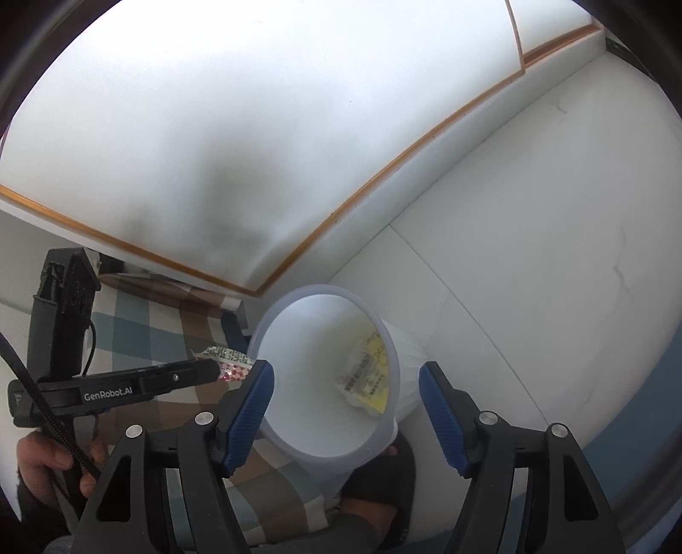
### What is the distance between the camera and the spot at column 347, row 153? Round it. Spell it out.
fourteen inches

### how far behind the spot at column 284, row 151, depth-wise, is the spot at column 418, row 218? Round it. Spell it out.
eight inches

### What's the distance from my viewpoint to the spot at column 432, row 132? Round it. Spell it out.
fifteen inches

### How far are the spot at column 418, row 218 and the spot at column 447, row 284 from each other? Round it. Spell it out.
six inches

### Tell me the distance from the viewpoint to the spot at column 226, row 192. Round it. Spell it out.
twelve inches

### does the spot at column 447, row 284 sit closer to the lens than the spot at column 230, row 451 does
no

